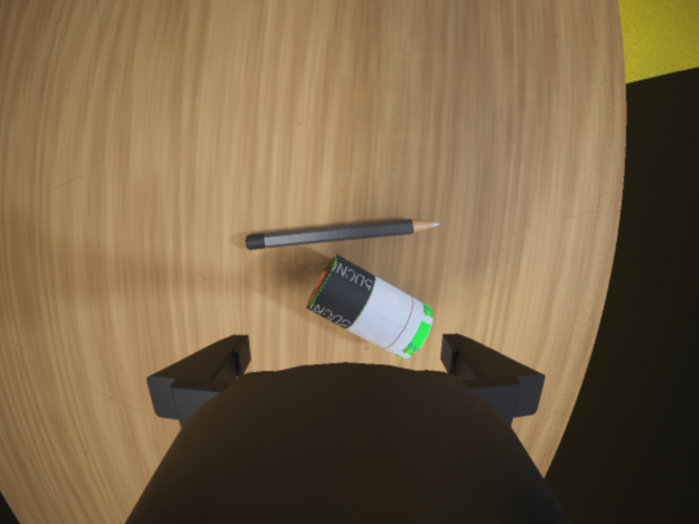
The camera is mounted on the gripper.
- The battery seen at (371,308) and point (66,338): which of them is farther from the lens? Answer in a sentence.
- Of the battery seen at (371,308) and point (66,338), the one sitting further away is point (66,338).
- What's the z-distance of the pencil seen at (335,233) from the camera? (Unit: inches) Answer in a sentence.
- From the viewpoint of this photo, the pencil seen at (335,233) is 7.7 inches away.
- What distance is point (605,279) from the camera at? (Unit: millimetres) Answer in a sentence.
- Looking through the camera, point (605,279) is about 223 millimetres away.
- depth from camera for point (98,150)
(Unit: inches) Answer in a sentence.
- Seen from the camera, point (98,150) lies at a depth of 7.3 inches.
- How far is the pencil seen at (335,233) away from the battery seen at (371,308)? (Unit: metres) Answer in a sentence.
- distance from the pencil seen at (335,233) to the battery seen at (371,308) is roughly 0.045 metres
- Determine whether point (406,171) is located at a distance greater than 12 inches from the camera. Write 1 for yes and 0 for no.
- 0
